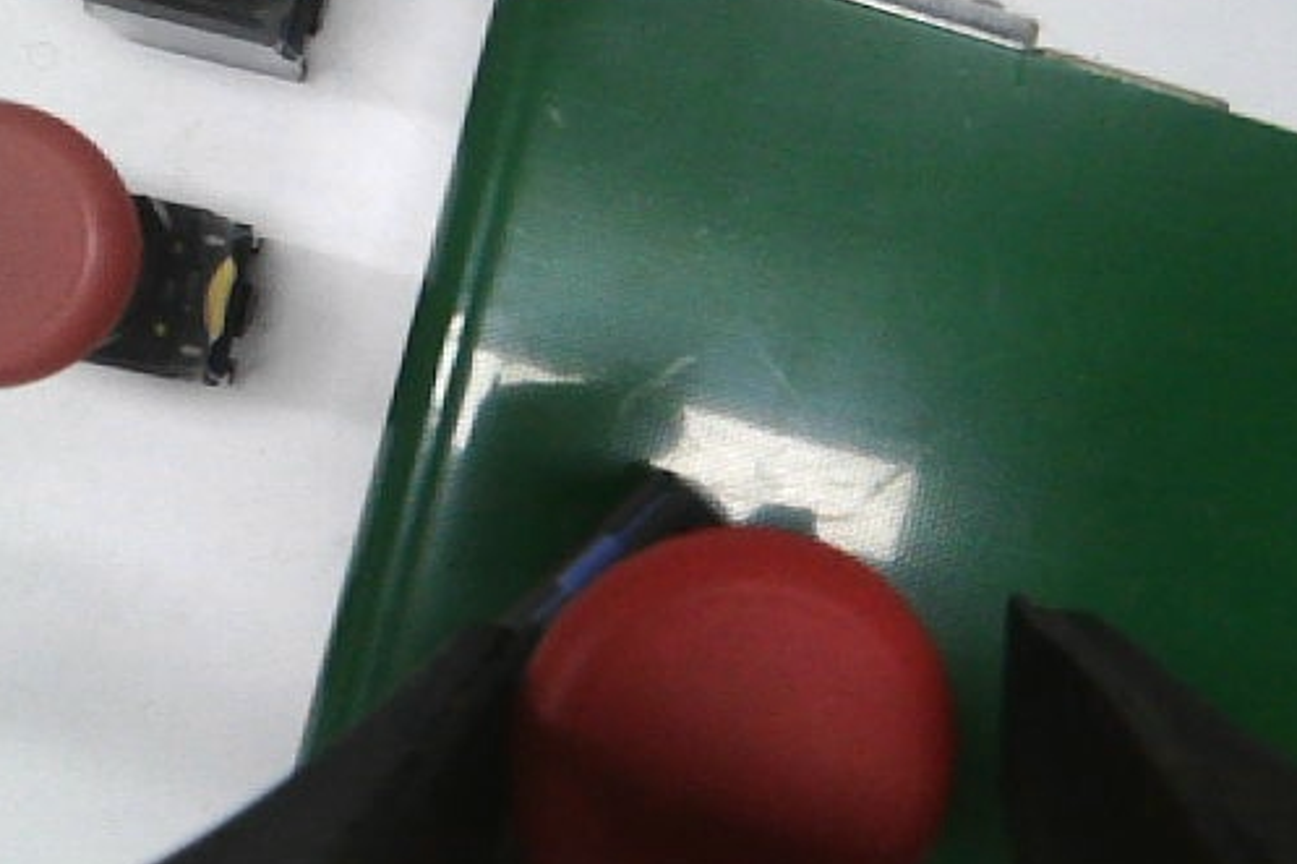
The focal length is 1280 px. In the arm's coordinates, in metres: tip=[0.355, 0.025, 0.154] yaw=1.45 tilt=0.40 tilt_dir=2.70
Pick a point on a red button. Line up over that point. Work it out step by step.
Red button: pixel (35, 220)
Spot straight below the gripper: (767, 774)
Error right in the image ≈ -0.088 m
Error up in the image ≈ 0.056 m
Image right, in the arm's axes = (cos(yaw), sin(yaw)) = (cos(1.45), sin(1.45)) = (0.121, 0.993)
Image up, in the arm's axes = (-sin(yaw), cos(yaw)) = (-0.993, 0.121)
Move = error right · image right + error up · image up = -0.088 · (0.121, 0.993) + 0.056 · (-0.993, 0.121) = (-0.066, -0.081) m
New position = tip + move = (0.355, 0.025) + (-0.066, -0.081) = (0.289, -0.056) m
Distance to move = √((-0.066)² + (-0.081)²) = 0.104 m
Lined up to begin with (within 0.02 m)? 0.104 ≥ 0.02, so no
